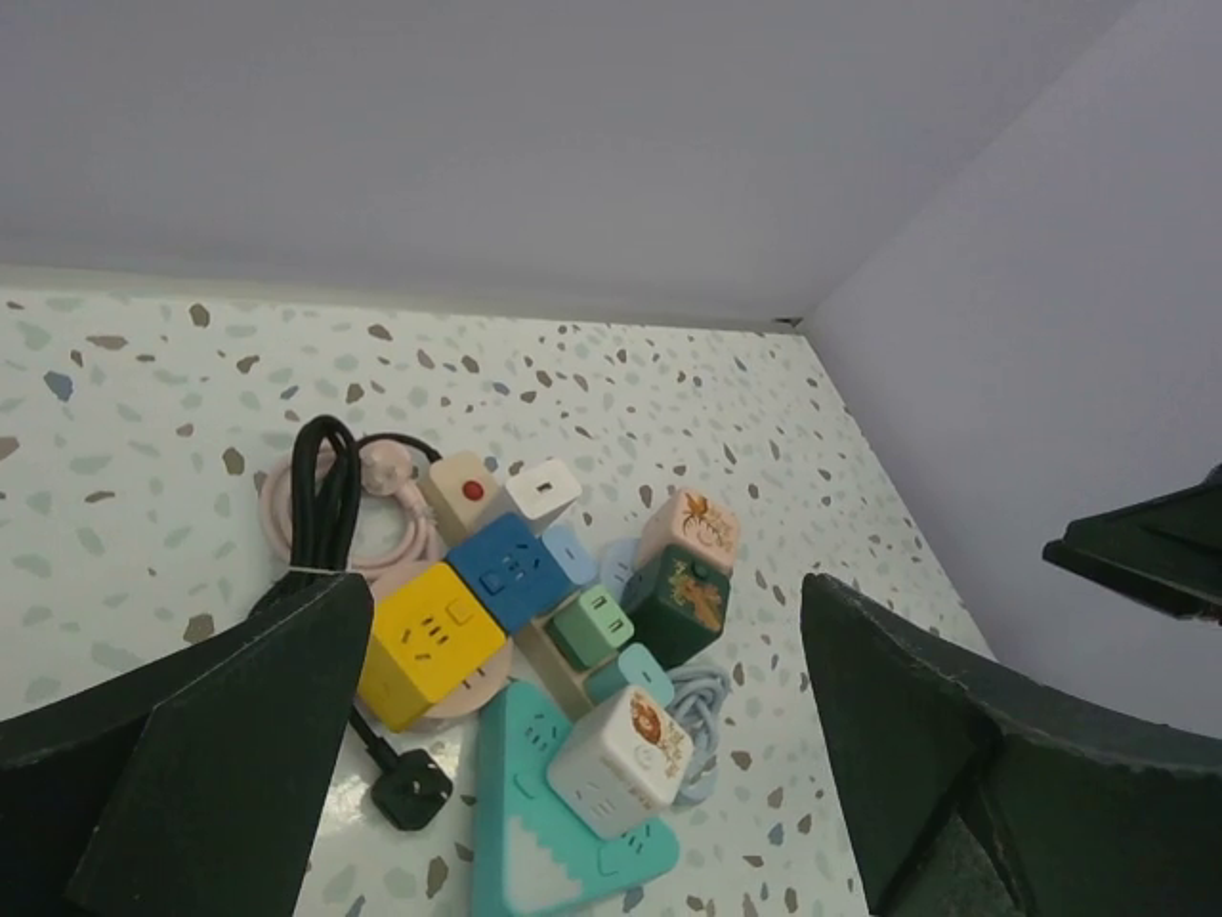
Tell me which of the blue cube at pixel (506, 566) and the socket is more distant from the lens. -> the socket
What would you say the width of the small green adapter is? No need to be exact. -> around 5 centimetres
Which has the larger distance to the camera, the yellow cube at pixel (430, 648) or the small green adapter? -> the small green adapter
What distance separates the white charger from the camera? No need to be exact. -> around 48 centimetres
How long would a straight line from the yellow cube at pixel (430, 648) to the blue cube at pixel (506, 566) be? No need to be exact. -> around 7 centimetres
